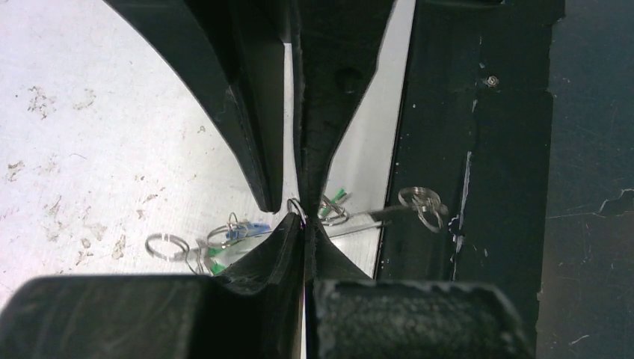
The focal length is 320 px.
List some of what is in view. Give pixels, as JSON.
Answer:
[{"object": "small split ring", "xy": [297, 208]}, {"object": "keyring", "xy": [343, 218]}]

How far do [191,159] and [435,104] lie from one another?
232mm

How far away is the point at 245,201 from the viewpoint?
0.956ft

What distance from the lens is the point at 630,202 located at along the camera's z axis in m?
0.275

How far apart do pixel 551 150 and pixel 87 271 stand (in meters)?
0.429

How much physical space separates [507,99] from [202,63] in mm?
295

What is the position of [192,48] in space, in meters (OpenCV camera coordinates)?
(-0.033, -0.036, 0.086)

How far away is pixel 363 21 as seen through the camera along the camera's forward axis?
73mm

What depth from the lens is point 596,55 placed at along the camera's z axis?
29.8 cm

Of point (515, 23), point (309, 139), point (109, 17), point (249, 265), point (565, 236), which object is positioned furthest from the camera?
point (109, 17)

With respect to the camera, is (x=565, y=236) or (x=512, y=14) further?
(x=512, y=14)

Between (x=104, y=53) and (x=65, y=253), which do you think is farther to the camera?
(x=104, y=53)

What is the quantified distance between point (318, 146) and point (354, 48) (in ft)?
0.131

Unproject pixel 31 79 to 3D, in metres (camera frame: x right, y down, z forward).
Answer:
(-0.287, -0.105, 0.323)

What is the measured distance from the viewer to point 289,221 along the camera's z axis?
0.130 m

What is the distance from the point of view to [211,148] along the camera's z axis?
301 millimetres

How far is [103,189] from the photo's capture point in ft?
0.982

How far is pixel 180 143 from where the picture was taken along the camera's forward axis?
0.997 ft
